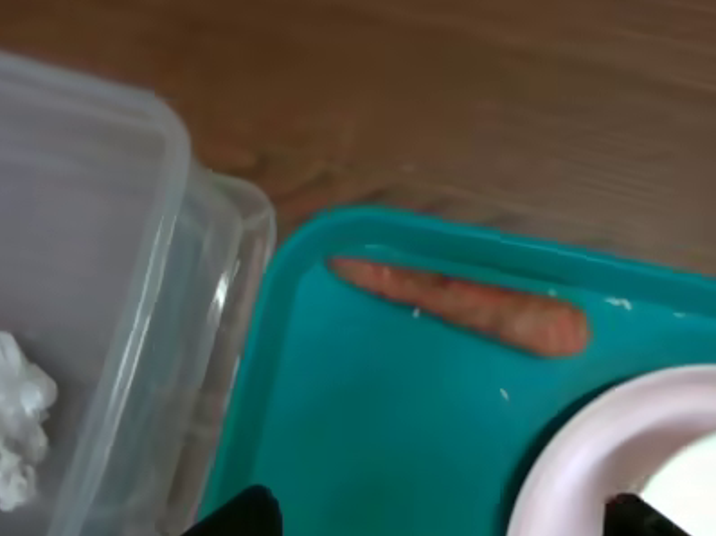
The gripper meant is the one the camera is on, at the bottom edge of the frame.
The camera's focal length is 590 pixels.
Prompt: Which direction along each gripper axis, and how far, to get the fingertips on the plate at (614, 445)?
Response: Right 7.7 centimetres; down 9.7 centimetres; forward 13.9 centimetres

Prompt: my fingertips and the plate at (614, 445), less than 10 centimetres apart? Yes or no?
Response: No

